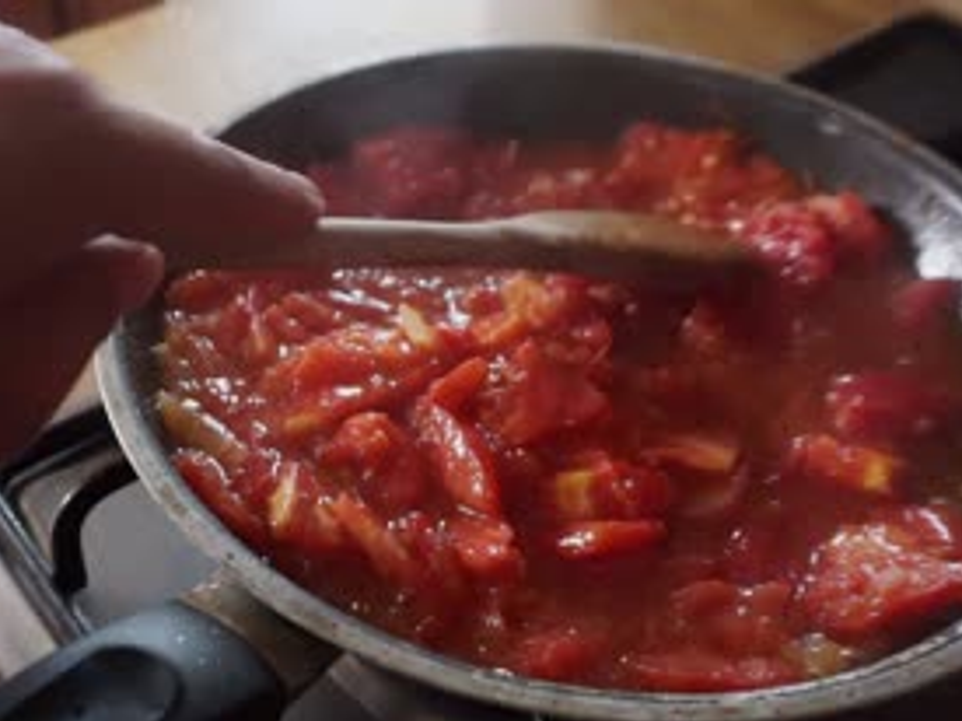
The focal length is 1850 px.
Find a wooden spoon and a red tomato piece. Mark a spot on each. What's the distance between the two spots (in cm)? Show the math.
Wooden spoon: at (512, 246), depth ≈ 47.5 cm
Red tomato piece: at (897, 582), depth ≈ 44.1 cm
Difference across the image ≈ 12.2 cm
Depth difference = 47.5 − 44.1 = 3.4 cm
Straight-line distance = √(difference across the image² + depth difference²) = √(12.2² + 3.4²) = 12.7 cm
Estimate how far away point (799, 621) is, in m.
0.446
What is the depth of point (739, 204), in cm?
54.7
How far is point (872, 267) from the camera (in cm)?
53.0
